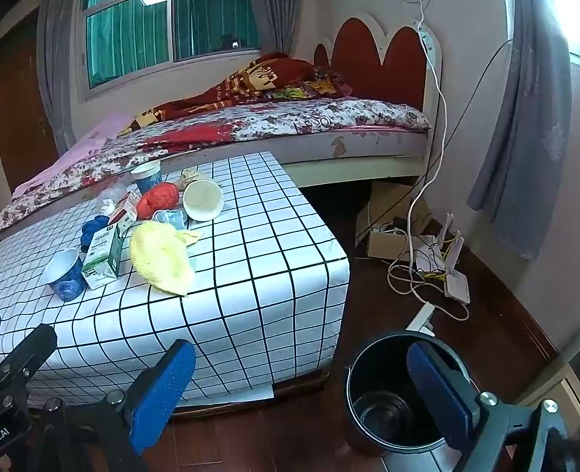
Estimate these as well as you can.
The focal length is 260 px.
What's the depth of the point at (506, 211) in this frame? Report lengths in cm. 53.8
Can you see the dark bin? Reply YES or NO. YES
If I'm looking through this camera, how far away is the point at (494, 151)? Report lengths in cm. 55.0
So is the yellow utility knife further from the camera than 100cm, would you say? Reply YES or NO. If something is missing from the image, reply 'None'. None
